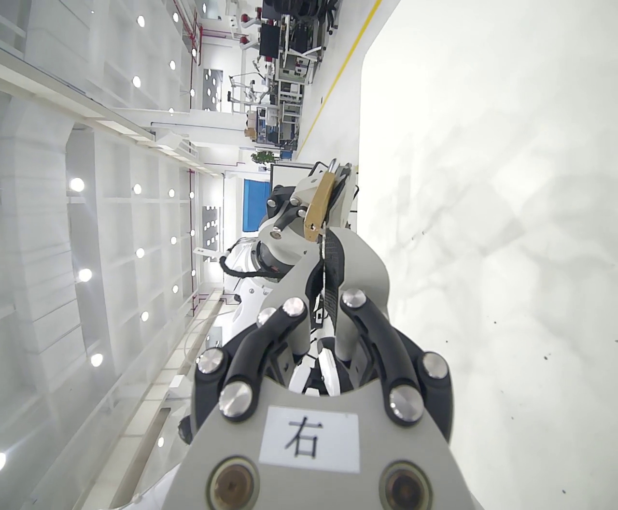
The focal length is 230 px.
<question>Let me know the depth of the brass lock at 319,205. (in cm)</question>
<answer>16.1 cm.</answer>
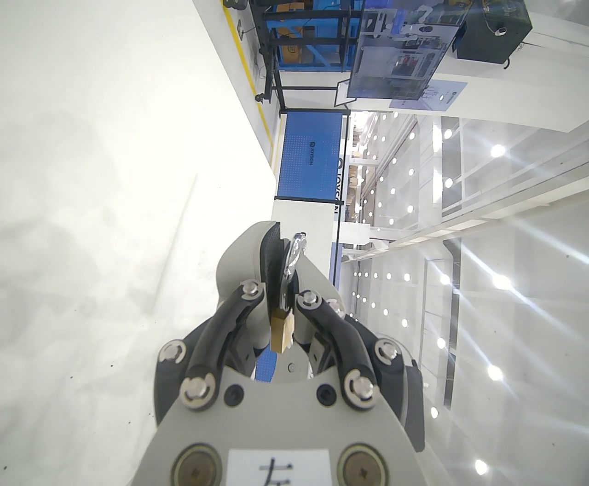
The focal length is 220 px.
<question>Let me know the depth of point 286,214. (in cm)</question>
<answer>340.6 cm.</answer>
